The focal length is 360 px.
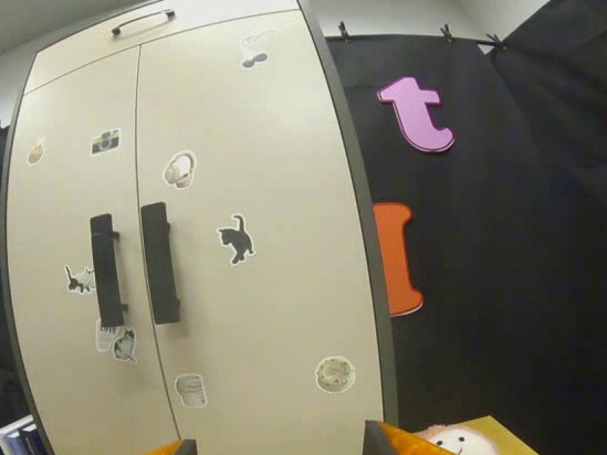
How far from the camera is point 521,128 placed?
3.022ft

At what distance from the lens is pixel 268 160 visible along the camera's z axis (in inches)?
15.72

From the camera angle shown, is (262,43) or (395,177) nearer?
(262,43)

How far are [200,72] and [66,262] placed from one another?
1.101 ft

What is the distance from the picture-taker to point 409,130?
929mm

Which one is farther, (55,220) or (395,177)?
(395,177)

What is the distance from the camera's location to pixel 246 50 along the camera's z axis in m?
0.43

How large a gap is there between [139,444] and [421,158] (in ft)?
3.11

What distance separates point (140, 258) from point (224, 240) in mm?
104

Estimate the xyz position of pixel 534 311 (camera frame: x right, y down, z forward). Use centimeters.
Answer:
(66.4, 23.4, 82.4)

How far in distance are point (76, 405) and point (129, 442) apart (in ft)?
0.31

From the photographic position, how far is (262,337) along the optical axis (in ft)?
1.20

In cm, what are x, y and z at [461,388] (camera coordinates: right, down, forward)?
(45.3, 47.6, 81.1)

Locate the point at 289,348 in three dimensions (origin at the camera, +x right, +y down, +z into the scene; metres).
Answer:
(-0.014, 0.149, 0.364)

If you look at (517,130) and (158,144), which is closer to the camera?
(158,144)

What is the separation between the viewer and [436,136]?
0.93m

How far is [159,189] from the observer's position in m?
0.39

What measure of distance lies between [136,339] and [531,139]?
3.821 feet

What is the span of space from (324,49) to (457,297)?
73.2 centimetres

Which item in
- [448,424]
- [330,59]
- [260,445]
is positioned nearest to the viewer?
[260,445]

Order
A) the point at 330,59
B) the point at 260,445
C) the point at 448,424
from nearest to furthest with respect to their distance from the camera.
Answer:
the point at 260,445 → the point at 330,59 → the point at 448,424

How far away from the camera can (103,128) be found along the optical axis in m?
0.41

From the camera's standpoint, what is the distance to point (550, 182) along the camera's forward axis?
857 millimetres
